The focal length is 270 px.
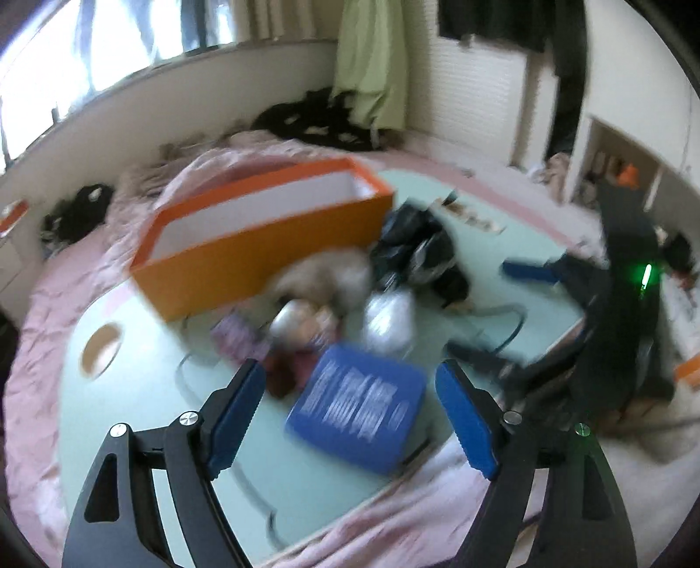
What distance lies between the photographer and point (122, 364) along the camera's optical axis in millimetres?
199

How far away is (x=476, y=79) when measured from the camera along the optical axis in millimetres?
681

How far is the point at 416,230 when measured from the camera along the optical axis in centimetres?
17.2

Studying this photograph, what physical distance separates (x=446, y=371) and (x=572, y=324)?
163 millimetres

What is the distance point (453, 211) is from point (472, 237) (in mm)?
58

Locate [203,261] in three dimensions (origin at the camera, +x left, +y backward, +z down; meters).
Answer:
(0.113, -0.192, -0.025)

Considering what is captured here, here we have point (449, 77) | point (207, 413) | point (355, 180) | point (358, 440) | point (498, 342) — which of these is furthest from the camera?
point (449, 77)

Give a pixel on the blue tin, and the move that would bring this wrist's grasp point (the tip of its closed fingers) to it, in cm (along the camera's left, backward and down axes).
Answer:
[357,408], offset (-0.6, 1.0, 2.2)

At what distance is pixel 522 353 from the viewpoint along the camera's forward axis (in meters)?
0.159

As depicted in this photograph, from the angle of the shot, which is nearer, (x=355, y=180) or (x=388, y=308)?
(x=388, y=308)

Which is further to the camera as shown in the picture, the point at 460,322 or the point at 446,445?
the point at 460,322

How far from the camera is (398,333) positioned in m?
0.158

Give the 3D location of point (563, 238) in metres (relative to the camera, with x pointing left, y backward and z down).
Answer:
(-0.679, -0.615, -0.166)

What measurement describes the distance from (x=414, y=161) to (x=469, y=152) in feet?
0.808

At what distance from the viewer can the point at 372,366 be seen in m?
0.137

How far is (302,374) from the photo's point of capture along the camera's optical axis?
0.158 m

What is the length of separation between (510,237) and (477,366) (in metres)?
0.180

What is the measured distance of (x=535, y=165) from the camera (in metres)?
0.687
